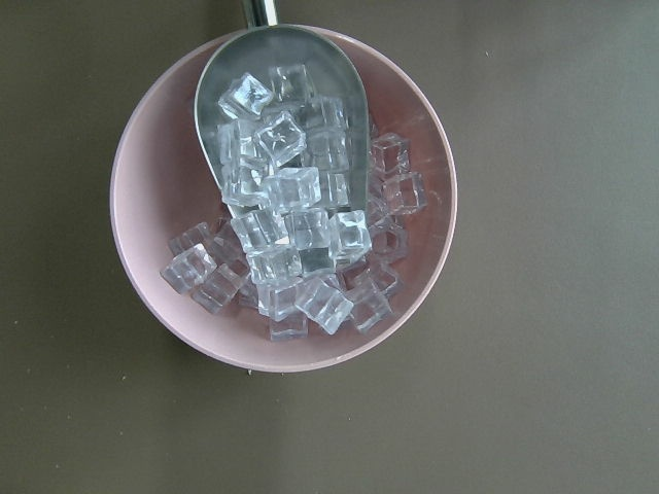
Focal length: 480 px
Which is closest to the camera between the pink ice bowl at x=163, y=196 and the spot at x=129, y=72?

the pink ice bowl at x=163, y=196

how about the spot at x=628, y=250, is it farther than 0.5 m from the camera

no

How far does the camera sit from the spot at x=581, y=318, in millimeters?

355 mm

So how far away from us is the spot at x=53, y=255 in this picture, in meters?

0.373 m

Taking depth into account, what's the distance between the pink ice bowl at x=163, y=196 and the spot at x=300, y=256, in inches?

4.2 in

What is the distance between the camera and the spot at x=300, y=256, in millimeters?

281 mm

